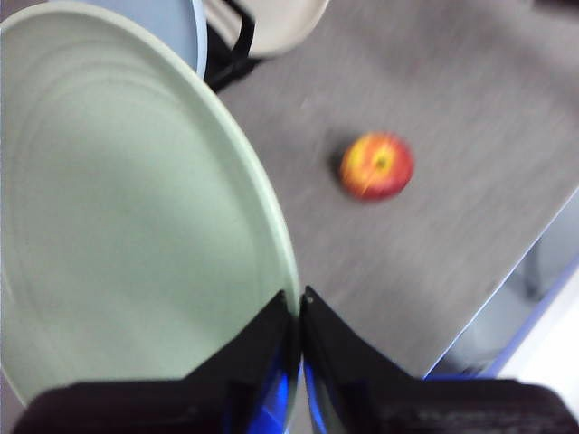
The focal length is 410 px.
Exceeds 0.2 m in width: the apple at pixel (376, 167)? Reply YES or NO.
NO
